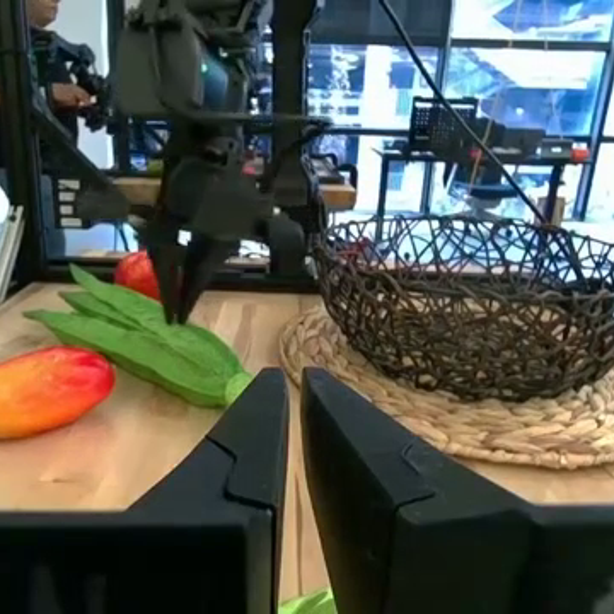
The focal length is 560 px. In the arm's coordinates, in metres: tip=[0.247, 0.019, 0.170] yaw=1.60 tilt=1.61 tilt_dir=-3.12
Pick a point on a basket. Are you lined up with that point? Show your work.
Basket: pixel (492, 309)
Where the gripper would land if lowered straight down: below the image
Error right in the image ≈ 0.165 m
Error up in the image ≈ 0.291 m
Image right, in the arm's axes = (cos(yaw), sin(yaw)) = (cos(1.60), sin(1.60)) = (-0.029, 1.000)
Image up, in the arm's axes = (-sin(yaw), cos(yaw)) = (-1.000, -0.029)
Move = error right · image right + error up · image up = 0.165 · (-0.029, 1.000) + 0.291 · (-1.000, -0.029) = (-0.296, 0.157) m
Target = tip + move = (0.247, 0.019) + (-0.296, 0.157) = (-0.049, 0.176) m
Length of the move = √((-0.296)² + 0.157²) = 0.335 m
Lined up (within 0.02 m)? 0.335 ≥ 0.02, so no
